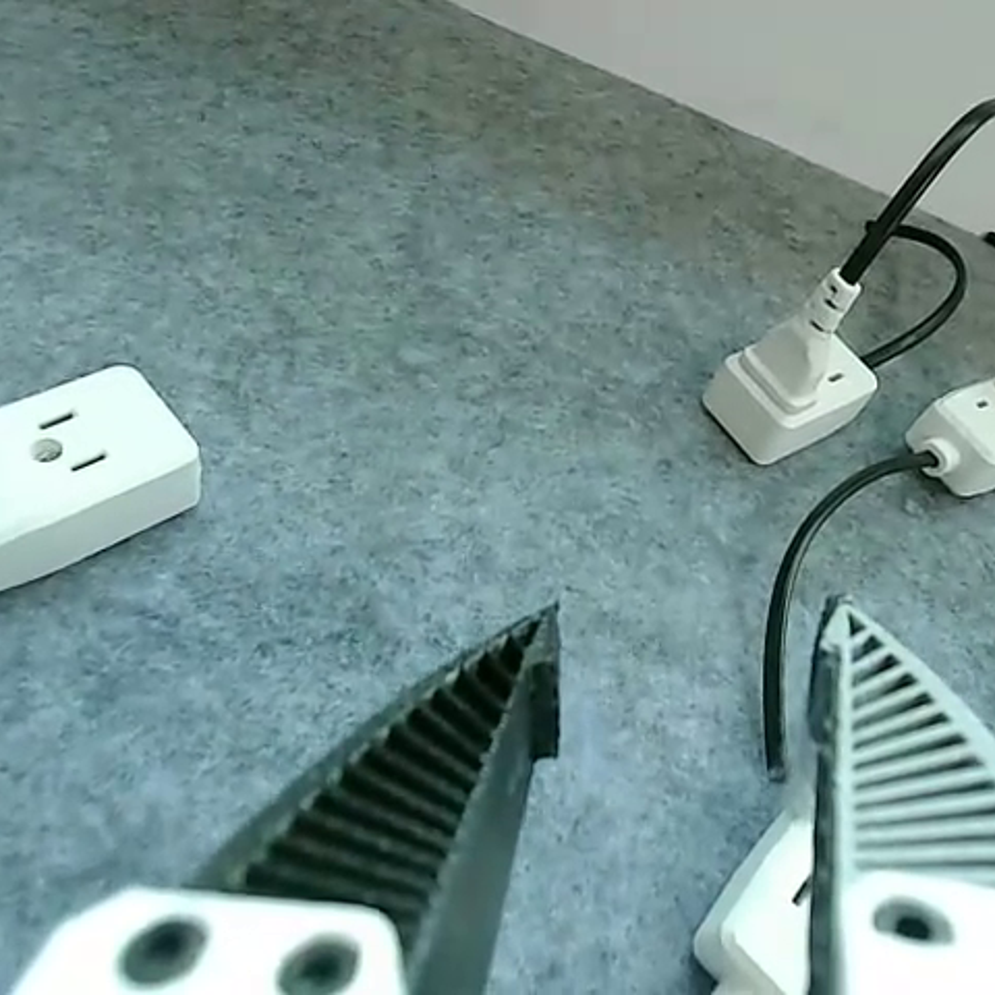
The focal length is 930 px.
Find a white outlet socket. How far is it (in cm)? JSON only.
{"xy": [65, 477], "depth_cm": 18.2}
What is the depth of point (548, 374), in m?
0.270
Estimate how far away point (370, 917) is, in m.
0.078
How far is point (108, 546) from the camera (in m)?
0.195
